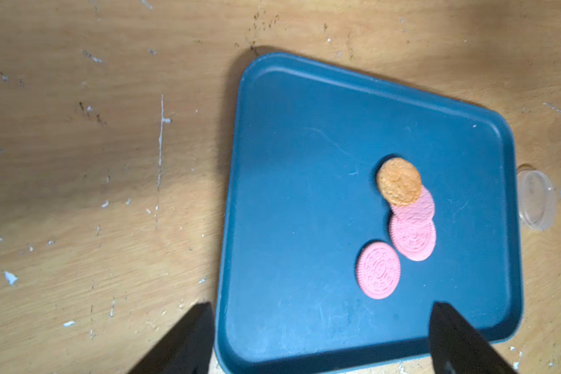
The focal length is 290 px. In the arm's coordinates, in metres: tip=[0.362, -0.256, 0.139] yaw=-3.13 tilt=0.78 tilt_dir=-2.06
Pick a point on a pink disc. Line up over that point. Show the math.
Pink disc: pixel (379, 263)
Going straight down, the gripper lands at: (241, 264)
Error right in the image ≈ 0.115 m
Error up in the image ≈ -0.006 m
Image right, in the arm's axes = (cos(yaw), sin(yaw)) = (cos(-3.13), sin(-3.13)) = (-1.000, -0.012)
Image up, in the arm's axes = (-sin(yaw), cos(yaw)) = (0.012, -1.000)
Move = error right × image right + error up × image up = 0.115 × (-1.000, -0.012) + (-0.006) × (0.012, -1.000) = (-0.115, 0.005) m
Target = tip + move = (0.362, -0.256) + (-0.115, 0.005) = (0.247, -0.251) m
Length of the move = √((-0.115)² + 0.005²) = 0.115 m
Lined up before the move (within 0.02 m)? 0.115 ≥ 0.02, so no
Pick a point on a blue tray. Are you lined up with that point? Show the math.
Blue tray: pixel (322, 120)
Going straight down, the gripper lands at: (241, 264)
Error right in the image ≈ 0.062 m
Error up in the image ≈ 0.105 m
Image right, in the arm's axes = (cos(yaw), sin(yaw)) = (cos(-3.13), sin(-3.13)) = (-1.000, -0.012)
Image up, in the arm's axes = (-sin(yaw), cos(yaw)) = (0.012, -1.000)
Move = error right × image right + error up × image up = 0.062 × (-1.000, -0.012) + 0.105 × (0.012, -1.000) = (-0.061, -0.106) m
Target = tip + move = (0.362, -0.256) + (-0.061, -0.106) = (0.301, -0.362) m
Length of the move = √((-0.061)² + (-0.106)²) = 0.122 m
Lined up (within 0.02 m)? 0.122 ≥ 0.02, so no
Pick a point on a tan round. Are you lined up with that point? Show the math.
Tan round: pixel (399, 177)
Going straight down, the gripper lands at: (241, 264)
Error right in the image ≈ 0.135 m
Error up in the image ≈ 0.062 m
Image right, in the arm's axes = (cos(yaw), sin(yaw)) = (cos(-3.13), sin(-3.13)) = (-1.000, -0.012)
Image up, in the arm's axes = (-sin(yaw), cos(yaw)) = (0.012, -1.000)
Move = error right × image right + error up × image up = 0.135 × (-1.000, -0.012) + 0.062 × (0.012, -1.000) = (-0.134, -0.064) m
Target = tip + move = (0.362, -0.256) + (-0.134, -0.064) = (0.228, -0.320) m
Length of the move = √((-0.134)² + (-0.064)²) = 0.148 m
Lined up (within 0.02 m)? 0.148 ≥ 0.02, so no
